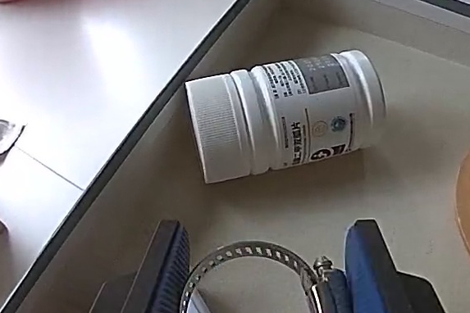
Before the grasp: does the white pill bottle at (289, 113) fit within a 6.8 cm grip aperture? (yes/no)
yes
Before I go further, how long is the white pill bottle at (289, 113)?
7 cm
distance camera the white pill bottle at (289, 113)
17 cm
